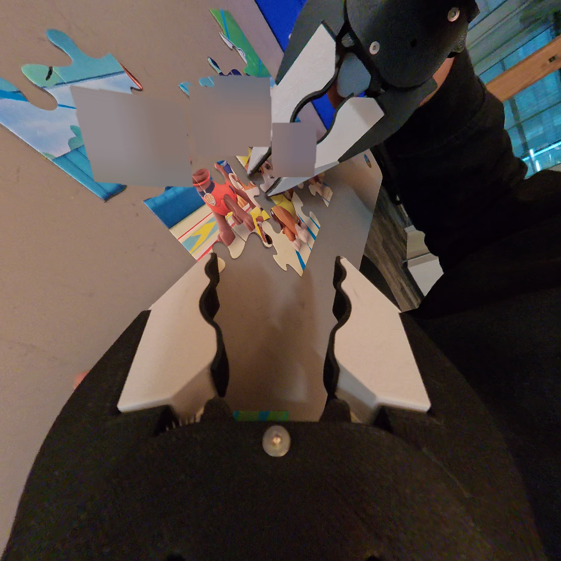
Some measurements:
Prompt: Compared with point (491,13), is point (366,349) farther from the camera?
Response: No

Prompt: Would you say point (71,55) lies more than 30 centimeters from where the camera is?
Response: No

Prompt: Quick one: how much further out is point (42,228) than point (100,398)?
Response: 3.8 centimeters

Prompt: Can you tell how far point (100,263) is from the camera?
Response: 11.1 centimeters

